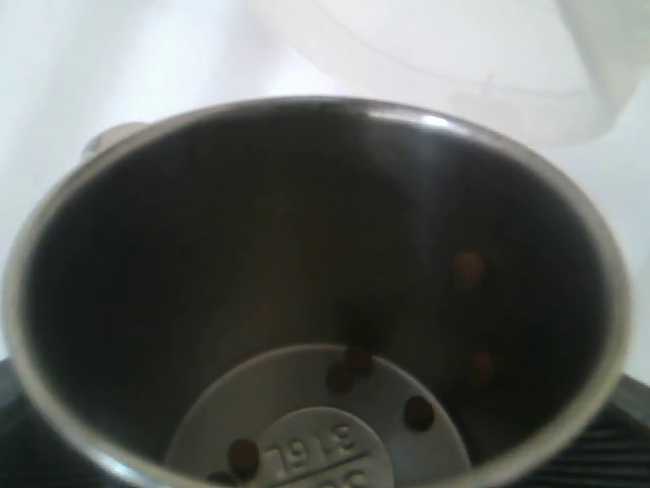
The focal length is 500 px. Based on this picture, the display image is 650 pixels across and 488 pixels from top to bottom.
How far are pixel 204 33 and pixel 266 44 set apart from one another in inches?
1.87

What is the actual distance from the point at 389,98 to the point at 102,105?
0.694 ft

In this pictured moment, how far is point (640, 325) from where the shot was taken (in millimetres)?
334

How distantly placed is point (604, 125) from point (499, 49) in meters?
0.09

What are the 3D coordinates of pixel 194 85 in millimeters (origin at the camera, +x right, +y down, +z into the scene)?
(-95, -100, 370)

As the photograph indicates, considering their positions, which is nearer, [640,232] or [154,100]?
[640,232]

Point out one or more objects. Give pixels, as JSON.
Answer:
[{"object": "tipped steel mug", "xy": [305, 254]}]

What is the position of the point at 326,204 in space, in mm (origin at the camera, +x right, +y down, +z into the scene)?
(1, -4, 113)

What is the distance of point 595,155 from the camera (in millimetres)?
343

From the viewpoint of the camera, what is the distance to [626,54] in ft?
1.13

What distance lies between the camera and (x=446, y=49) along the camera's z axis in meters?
0.36

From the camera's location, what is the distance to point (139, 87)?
0.37 meters

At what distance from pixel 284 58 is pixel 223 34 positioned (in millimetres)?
50

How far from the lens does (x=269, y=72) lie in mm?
367

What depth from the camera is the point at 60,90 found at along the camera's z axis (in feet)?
1.23

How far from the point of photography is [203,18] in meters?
0.37

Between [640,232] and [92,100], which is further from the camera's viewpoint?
[92,100]
